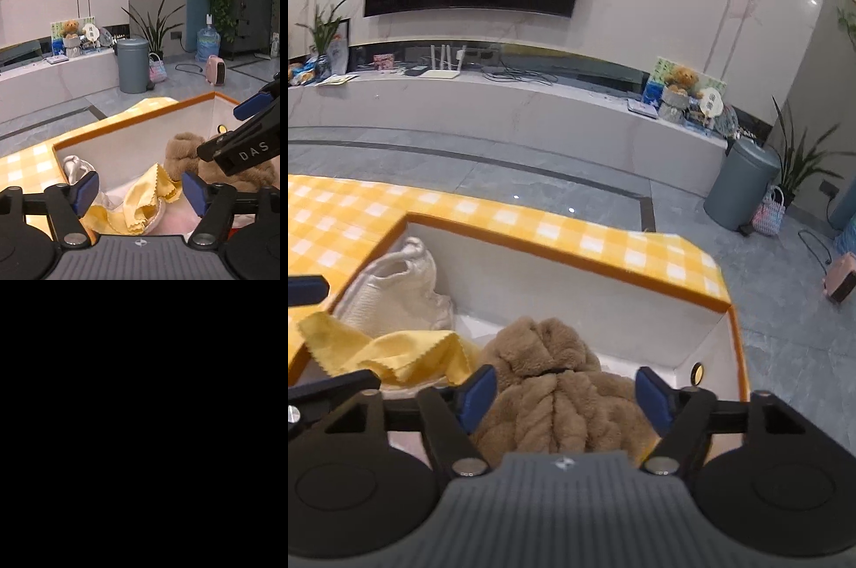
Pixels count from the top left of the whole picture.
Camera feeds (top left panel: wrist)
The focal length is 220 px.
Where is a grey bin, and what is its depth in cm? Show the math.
Location: (132, 65)
Edge pixels: (117, 66), (149, 65)
Size in pixels = √((149 - 117)² + (66 - 65)²) = 32 px
True size ≈ 23.0 cm
Distance = focal length × true size / size in pixels = 220 × 23.0 / 32 = 158.1 cm
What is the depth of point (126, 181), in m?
0.334
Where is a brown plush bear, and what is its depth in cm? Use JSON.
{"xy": [186, 153], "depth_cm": 23.7}
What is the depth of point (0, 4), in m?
1.168
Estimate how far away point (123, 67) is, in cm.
157.2
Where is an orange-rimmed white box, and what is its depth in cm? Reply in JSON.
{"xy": [134, 119], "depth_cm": 30.0}
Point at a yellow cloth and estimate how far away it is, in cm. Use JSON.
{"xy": [139, 204], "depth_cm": 19.0}
